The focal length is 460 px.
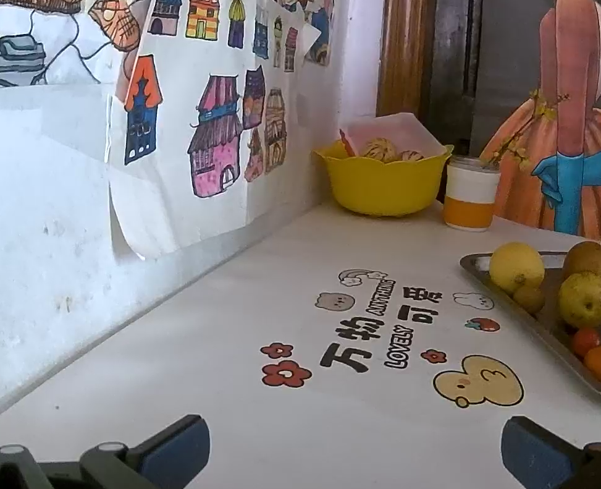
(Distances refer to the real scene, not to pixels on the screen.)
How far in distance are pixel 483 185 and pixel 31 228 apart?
58.4 centimetres

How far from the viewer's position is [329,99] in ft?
2.457

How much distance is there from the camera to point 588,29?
0.835 meters

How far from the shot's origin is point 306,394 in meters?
0.256

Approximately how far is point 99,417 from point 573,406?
28.4 centimetres

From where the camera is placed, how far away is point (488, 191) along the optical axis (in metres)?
0.637

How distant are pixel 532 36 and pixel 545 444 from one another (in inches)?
41.24

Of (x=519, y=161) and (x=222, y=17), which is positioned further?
(x=519, y=161)

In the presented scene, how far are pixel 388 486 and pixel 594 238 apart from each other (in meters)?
1.043

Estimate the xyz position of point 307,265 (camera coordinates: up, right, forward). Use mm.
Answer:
(-22, 8, 474)

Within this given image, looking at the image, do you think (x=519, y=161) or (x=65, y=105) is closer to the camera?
(x=65, y=105)

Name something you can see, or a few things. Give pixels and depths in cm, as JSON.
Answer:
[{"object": "white table", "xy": [241, 374], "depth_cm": 27.2}, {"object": "yellow bowl", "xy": [383, 177], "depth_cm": 63.2}, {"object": "white-and-orange cup", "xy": [469, 201], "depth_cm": 64.1}]

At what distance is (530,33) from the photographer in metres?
0.872

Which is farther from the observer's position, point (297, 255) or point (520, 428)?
point (297, 255)

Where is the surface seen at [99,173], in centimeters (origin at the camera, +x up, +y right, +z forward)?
(5.1, -13.7, 29.0)

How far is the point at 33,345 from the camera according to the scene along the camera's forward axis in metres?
0.243

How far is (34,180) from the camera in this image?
236 millimetres

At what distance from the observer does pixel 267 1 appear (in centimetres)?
46.3
